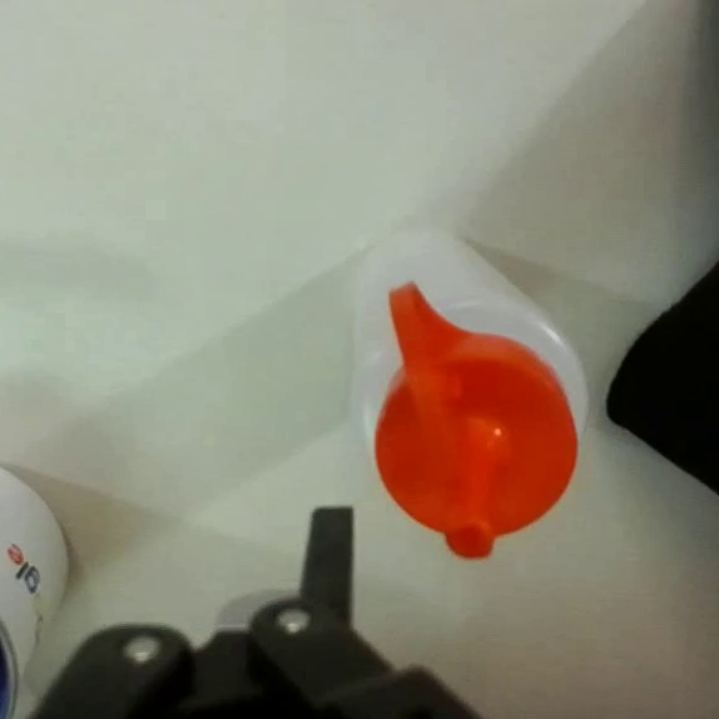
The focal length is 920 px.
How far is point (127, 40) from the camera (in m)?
0.318
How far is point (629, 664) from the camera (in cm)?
41.6
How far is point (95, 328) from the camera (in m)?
0.350
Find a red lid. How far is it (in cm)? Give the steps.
Location: (474, 427)
Edges: (392, 495), (517, 344)
Span in the image = √((517 - 392)² + (495 - 344)²) = 196 px
Physical span ≈ 4.1 cm
Distance from the camera = focal length · physical span / span in the image = 920 · 4.1 / 196 = 19.2 cm
